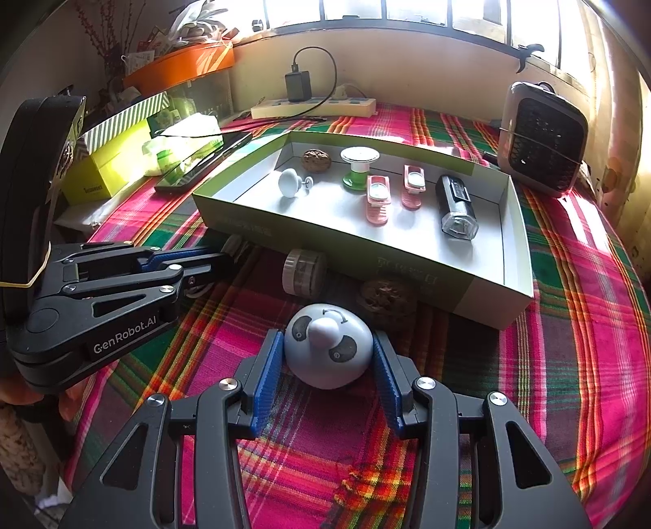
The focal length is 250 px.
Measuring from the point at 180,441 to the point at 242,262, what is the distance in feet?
0.428

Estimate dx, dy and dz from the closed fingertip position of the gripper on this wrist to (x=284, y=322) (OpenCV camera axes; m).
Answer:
(-0.023, -0.008, 0.011)

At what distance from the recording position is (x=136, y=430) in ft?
0.158

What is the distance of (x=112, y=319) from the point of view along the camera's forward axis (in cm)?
6.6

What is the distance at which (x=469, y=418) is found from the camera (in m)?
0.061

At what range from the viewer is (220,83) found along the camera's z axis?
44.3 cm

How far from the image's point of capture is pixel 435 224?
0.182 meters

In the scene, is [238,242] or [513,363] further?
[238,242]

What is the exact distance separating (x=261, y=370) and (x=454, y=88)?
603 mm

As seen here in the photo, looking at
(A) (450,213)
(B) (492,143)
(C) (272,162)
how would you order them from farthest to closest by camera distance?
(B) (492,143), (C) (272,162), (A) (450,213)

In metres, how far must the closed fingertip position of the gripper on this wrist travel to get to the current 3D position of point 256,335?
0.040

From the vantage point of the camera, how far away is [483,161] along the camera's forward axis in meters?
0.260

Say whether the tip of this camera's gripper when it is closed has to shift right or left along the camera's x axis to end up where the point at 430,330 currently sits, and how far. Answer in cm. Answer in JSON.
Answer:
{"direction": "right", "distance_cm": 5.9}

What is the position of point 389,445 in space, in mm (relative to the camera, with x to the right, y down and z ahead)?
(31, 80, 92)

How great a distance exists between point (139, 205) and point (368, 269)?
0.312m

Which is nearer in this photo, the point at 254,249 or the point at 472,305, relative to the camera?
the point at 472,305

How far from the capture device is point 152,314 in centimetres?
8.6

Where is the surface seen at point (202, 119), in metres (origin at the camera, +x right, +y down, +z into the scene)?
(-0.206, -0.260, 0.330)

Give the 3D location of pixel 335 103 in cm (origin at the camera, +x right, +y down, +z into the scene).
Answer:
(2.1, -31.6, 38.9)

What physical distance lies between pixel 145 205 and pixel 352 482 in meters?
0.350

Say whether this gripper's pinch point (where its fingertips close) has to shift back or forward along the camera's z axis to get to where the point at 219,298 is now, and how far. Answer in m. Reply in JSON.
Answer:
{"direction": "forward", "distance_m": 0.026}

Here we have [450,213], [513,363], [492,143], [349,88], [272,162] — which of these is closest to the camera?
[513,363]

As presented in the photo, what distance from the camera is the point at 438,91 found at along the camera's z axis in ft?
1.296

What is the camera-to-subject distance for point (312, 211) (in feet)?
0.663

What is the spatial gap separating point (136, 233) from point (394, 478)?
1.018 feet

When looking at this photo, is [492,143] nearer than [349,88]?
Yes

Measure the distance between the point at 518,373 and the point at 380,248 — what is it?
0.365 ft
